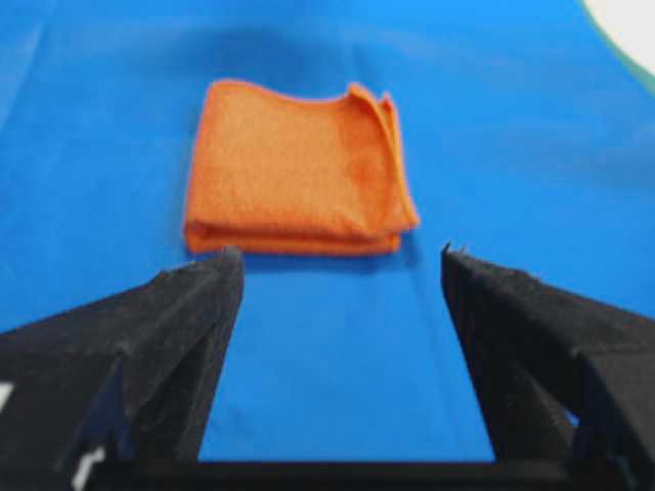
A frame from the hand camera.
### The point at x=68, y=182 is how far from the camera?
0.437 meters

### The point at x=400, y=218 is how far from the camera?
0.404 meters

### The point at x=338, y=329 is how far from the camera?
0.366 meters

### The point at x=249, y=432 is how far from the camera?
0.321 meters

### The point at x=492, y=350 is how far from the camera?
0.130 meters

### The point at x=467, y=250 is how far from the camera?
0.414 meters

